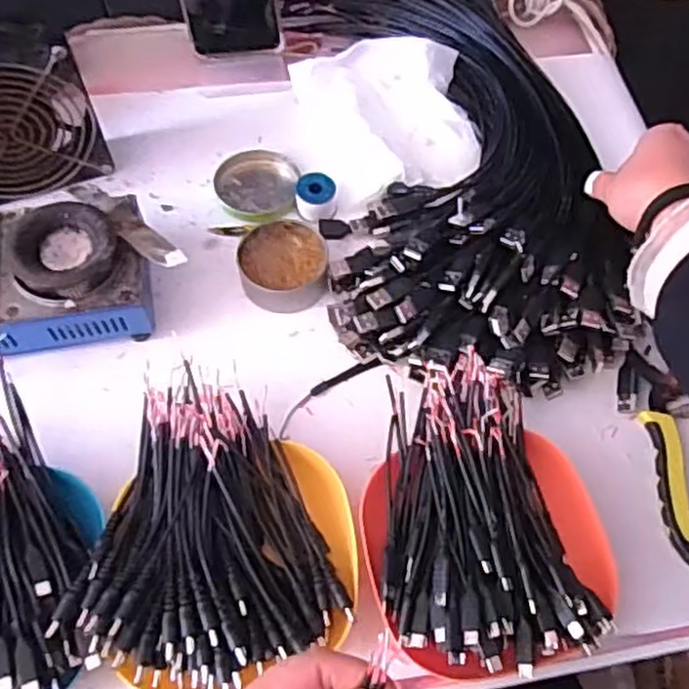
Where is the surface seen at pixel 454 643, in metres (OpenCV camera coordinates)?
(0.056, 0.152, 0.357)

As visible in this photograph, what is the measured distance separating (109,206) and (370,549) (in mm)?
294

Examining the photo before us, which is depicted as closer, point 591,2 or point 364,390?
point 364,390

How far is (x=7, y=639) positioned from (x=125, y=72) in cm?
46.2

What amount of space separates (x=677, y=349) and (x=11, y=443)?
1.241ft

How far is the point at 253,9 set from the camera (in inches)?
24.07

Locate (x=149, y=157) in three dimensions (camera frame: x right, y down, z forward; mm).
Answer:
(-154, -148, 600)

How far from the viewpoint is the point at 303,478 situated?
0.437m

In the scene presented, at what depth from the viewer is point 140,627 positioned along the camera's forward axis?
368 millimetres

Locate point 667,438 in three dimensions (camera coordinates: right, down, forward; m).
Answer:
(0.211, 0.062, 0.459)

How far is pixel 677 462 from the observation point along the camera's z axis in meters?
0.451

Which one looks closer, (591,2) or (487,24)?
(487,24)

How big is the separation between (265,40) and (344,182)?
0.515ft

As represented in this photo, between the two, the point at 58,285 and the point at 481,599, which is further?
the point at 58,285

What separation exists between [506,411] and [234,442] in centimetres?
16.6

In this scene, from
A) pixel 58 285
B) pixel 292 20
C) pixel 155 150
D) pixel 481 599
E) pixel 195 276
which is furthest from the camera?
pixel 292 20

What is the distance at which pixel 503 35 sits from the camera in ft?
1.987

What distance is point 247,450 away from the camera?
43.0cm

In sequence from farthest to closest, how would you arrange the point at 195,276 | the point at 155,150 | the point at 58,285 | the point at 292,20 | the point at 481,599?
the point at 292,20 → the point at 155,150 → the point at 195,276 → the point at 58,285 → the point at 481,599

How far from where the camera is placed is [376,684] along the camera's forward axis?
0.273 metres

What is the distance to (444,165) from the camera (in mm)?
577

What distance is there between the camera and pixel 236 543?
403 millimetres

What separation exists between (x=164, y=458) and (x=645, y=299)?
0.298 m
